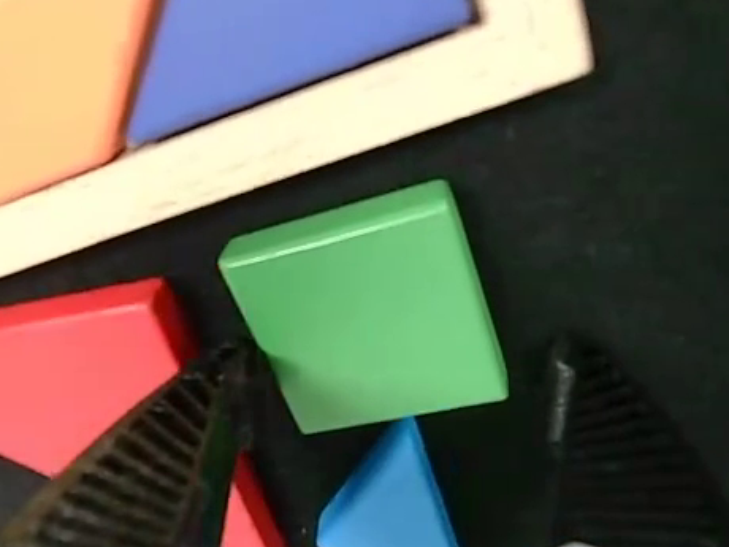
Query: Let me know the depth of pixel (499, 411).
Result: It's about 133 mm away.
Query: Which has the lower depth value, pixel (328, 405) or pixel (452, 7)?
Result: That's pixel (452, 7).
Query: Less than 200 mm between the lens and pixel (488, 210)?
Result: Yep.
Query: Tell me the distance from the camera to pixel (11, 481).
Result: Its depth is about 151 mm.
